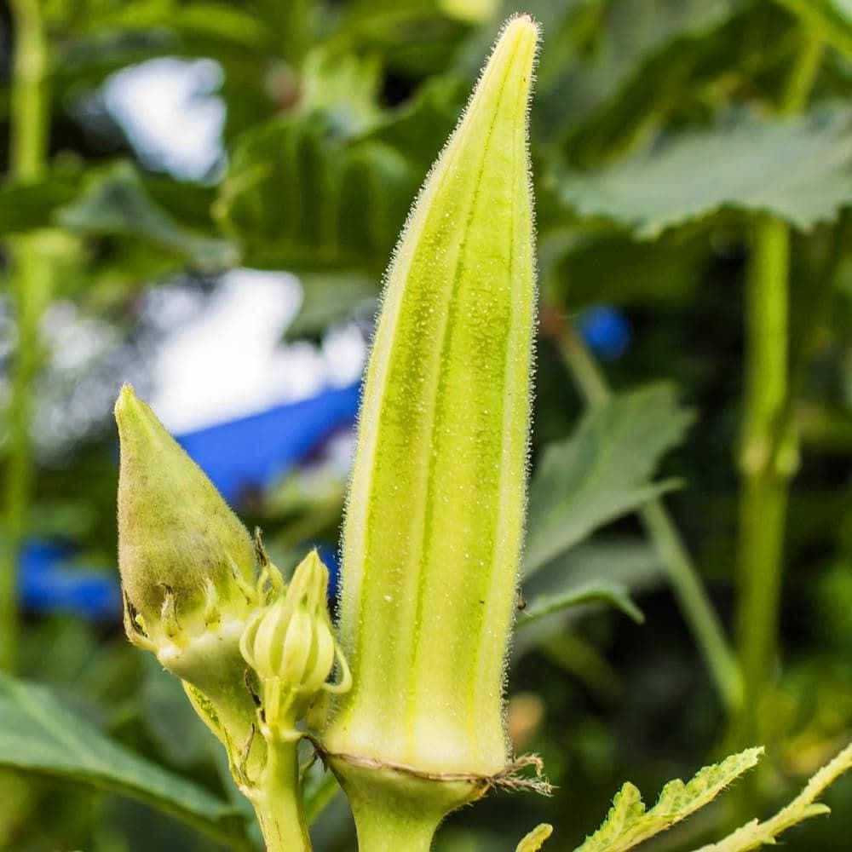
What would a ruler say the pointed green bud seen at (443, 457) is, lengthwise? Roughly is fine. It's about 10 centimeters long.
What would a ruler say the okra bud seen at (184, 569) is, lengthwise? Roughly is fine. It's about 5 centimeters long.
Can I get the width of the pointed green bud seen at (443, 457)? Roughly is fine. Roughly 2 centimeters.
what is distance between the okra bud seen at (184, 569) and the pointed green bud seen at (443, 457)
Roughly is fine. Looks like 4 centimeters.
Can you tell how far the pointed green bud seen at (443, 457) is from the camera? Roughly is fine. Roughly 23 centimeters.
